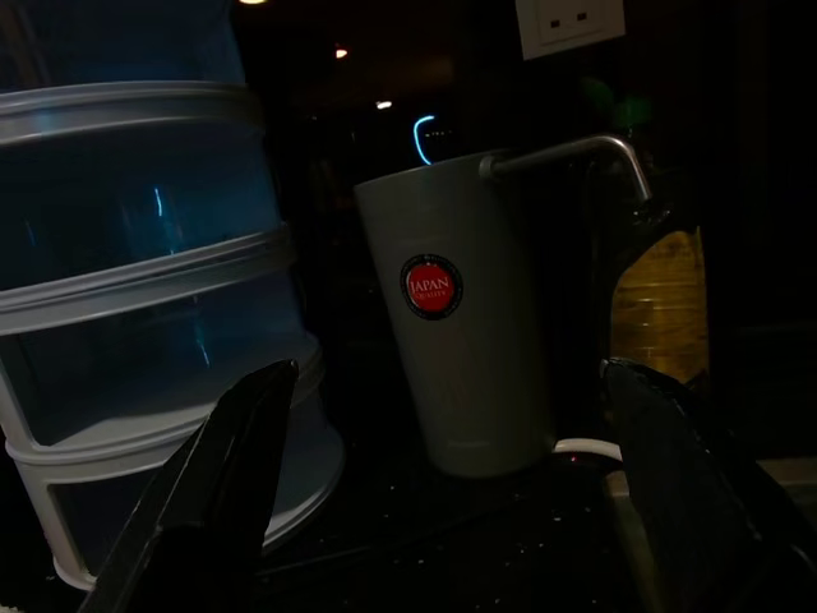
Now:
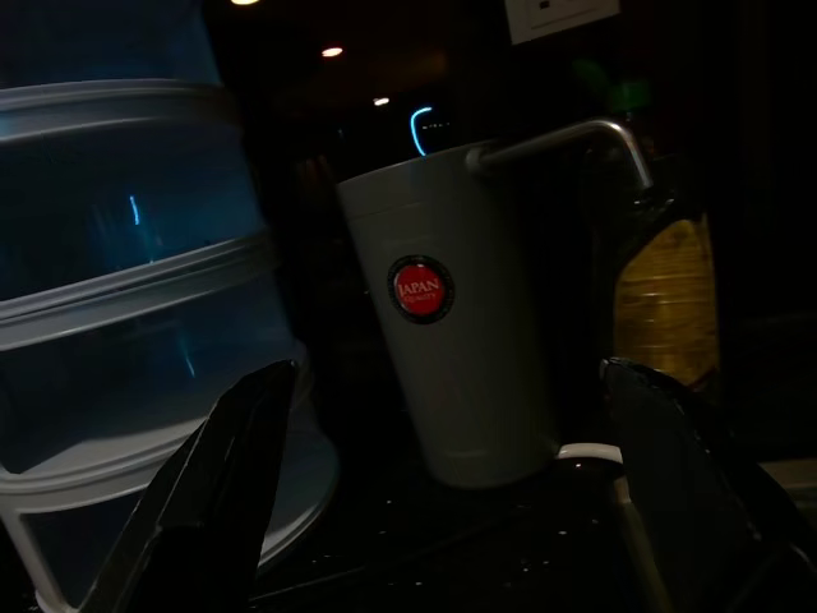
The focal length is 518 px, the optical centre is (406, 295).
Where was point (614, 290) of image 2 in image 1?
[612, 295]
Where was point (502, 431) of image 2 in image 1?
[502, 423]
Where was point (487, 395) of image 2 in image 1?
[489, 389]
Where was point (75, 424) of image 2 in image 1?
[98, 404]
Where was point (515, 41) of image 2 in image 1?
[526, 56]
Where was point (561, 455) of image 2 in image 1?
[557, 449]
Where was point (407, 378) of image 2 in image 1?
[414, 371]
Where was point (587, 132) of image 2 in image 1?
[593, 146]
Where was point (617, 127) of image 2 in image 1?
[620, 142]
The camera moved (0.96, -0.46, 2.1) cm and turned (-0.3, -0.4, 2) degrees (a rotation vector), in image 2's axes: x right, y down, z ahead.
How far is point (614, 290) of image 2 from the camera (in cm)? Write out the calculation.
In image 1: (612, 295)
Lens distortion: small
With the camera's turn undone = (612, 295) rotated by (0.3, 0.4, -2) degrees = (616, 285)
Disparity in y = 285 - 290 = -5 px, too small to triangulate
Depth by eye ≈ 37.6 cm
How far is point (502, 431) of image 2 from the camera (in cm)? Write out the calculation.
In image 1: (502, 423)
Lens distortion: small
With the camera's turn undone = (502, 423) rotated by (0.3, 0.4, -2) degrees = (510, 417)
Disparity in y = 417 - 431 = -14 px
Pixels from centre = 417 - 295 = 122 px
Depth = (focal length × move down - pixels from centre × move ahead) / disparity = (518 × (-0.46) - 122 × 2.1) / (-14) = (-238.28 - 256.2) / (-14) = -494.48 / (-14) = 35.3 cm
